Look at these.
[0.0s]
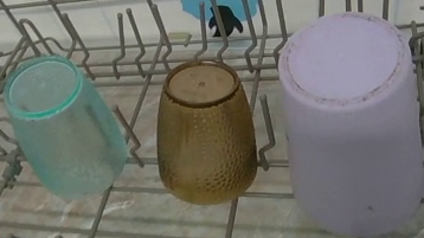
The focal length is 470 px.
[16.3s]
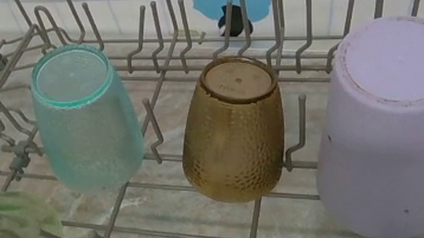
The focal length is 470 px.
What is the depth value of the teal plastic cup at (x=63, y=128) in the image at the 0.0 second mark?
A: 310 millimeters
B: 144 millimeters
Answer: A: 310 millimeters
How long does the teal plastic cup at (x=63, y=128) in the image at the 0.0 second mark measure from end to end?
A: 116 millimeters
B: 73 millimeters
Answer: A: 116 millimeters
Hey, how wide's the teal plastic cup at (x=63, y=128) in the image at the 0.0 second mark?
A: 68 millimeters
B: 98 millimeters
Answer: A: 68 millimeters
